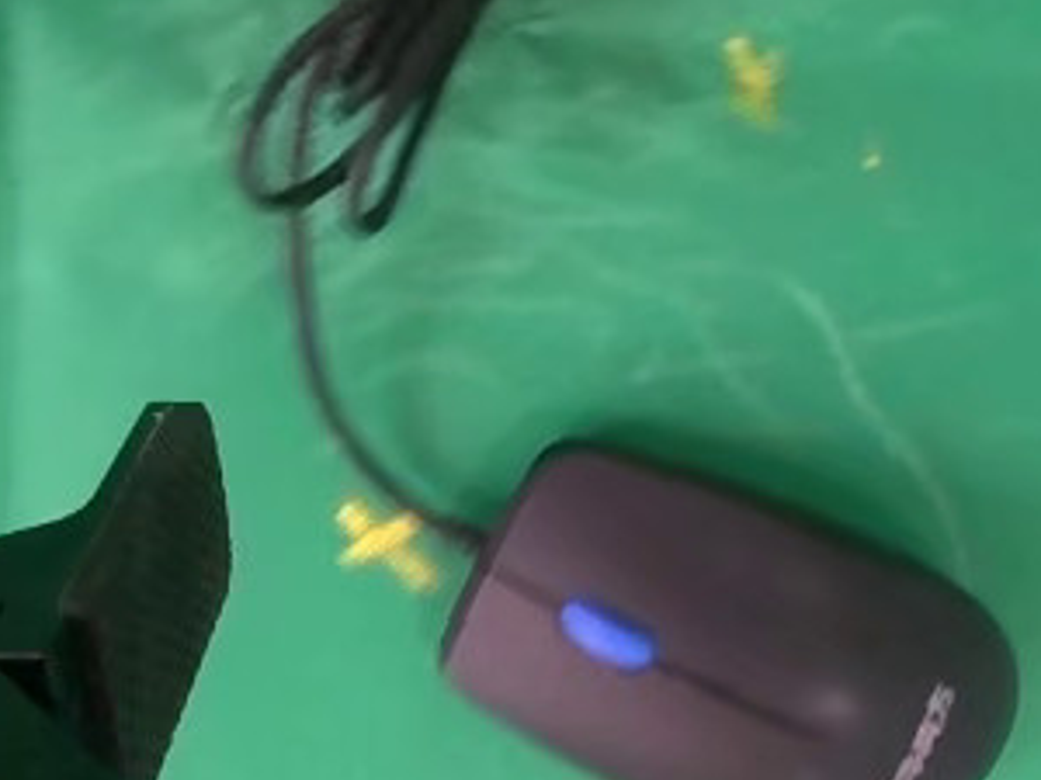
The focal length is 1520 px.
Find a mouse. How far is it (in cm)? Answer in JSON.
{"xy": [730, 650], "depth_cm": 26.5}
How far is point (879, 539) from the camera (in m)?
0.290
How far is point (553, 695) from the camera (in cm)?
26.8
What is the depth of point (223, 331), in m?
0.247
